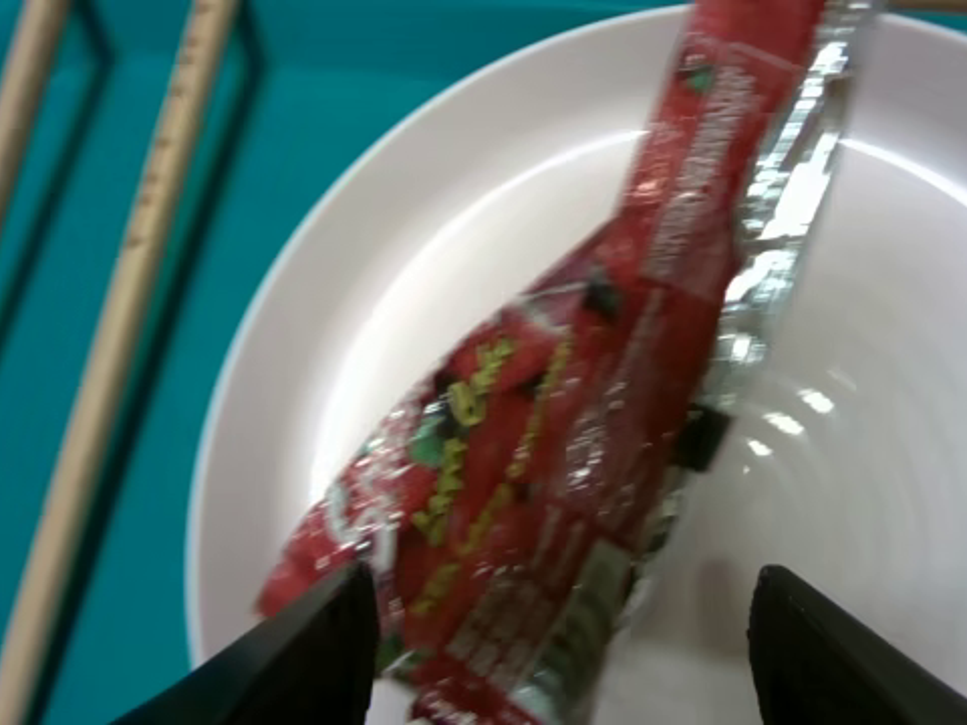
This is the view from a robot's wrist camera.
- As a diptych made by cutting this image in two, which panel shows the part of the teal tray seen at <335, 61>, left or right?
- Left
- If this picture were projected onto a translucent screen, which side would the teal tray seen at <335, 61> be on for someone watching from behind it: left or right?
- Right
